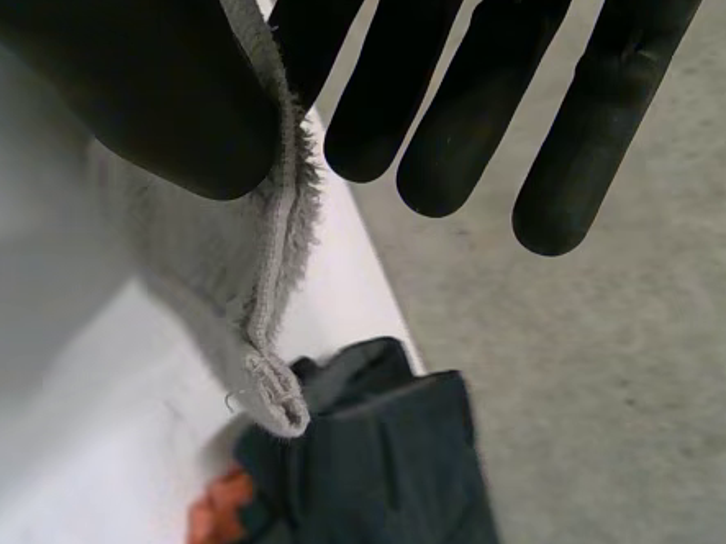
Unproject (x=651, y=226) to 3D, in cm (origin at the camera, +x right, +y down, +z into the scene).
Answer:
(28.7, -4.5, 64.4)

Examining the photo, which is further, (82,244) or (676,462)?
(676,462)

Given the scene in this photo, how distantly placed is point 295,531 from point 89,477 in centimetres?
11.5

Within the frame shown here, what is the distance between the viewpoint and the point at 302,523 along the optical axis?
1.122 ft

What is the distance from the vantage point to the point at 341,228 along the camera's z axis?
2.308 feet

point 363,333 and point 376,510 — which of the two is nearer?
point 376,510

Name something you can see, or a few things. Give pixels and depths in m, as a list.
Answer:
- dark blue folded garment (382,518): 0.348 m

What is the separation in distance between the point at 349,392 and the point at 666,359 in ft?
1.296

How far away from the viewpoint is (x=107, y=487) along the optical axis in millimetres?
358

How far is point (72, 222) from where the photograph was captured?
38.7cm

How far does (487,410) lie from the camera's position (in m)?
0.766

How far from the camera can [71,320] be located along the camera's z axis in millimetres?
367

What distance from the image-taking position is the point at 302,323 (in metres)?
0.575

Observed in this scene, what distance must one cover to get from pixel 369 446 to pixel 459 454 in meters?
0.134

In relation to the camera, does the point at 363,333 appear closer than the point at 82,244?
No

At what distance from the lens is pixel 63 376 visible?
35.4 cm

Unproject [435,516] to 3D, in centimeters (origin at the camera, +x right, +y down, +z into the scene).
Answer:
(4.4, 14.9, 40.4)

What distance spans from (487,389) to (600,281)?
7.17 inches
